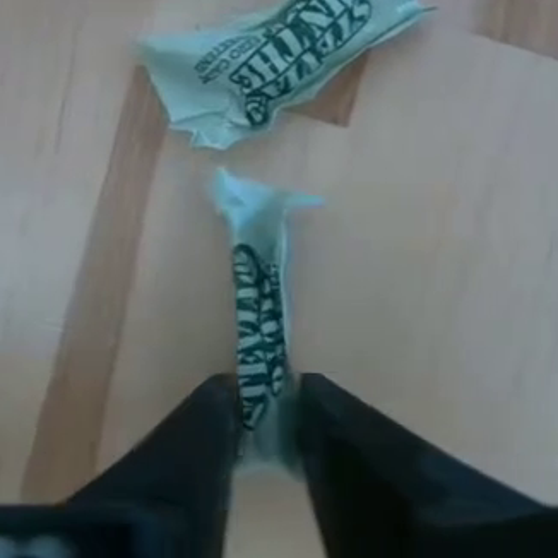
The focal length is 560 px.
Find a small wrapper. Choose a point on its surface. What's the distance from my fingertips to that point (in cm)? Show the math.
Where the fingertips would meet: at (271, 401), depth ≈ 11.0 cm
Small wrapper: at (240, 69), depth ≈ 9.7 cm
Forward = object depth − fingertip depth = 9.7 − 11.0 = -1.3 cm
Right of the fingertips ≈ -0.6 cm
Down from the fingertips ≈ -6.0 cm
Distance = √(forward² + right² + down²) = √((-1.3)² + (-0.6)² + (-6.0)²) = 6.2 cm
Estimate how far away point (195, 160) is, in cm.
10.9
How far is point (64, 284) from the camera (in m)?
0.108
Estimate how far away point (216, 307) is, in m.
0.111
